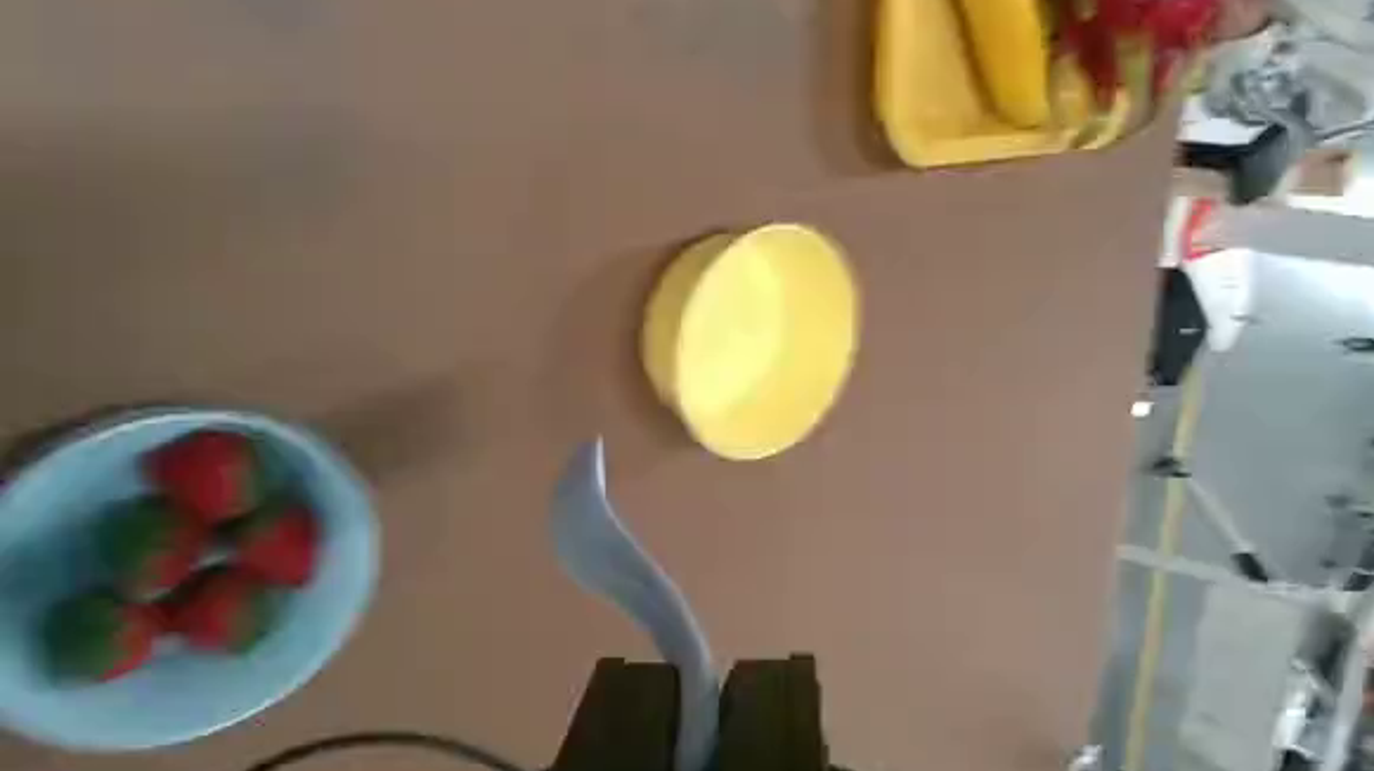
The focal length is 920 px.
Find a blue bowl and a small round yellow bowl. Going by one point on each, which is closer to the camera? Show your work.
Blue bowl: pixel (185, 694), depth ≈ 32.4 cm
Small round yellow bowl: pixel (748, 332), depth ≈ 49.9 cm
Depths: 32.4 < 49.9
Closer: blue bowl
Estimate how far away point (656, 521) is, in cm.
49.7
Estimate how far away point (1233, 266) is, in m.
2.47
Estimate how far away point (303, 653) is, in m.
0.34
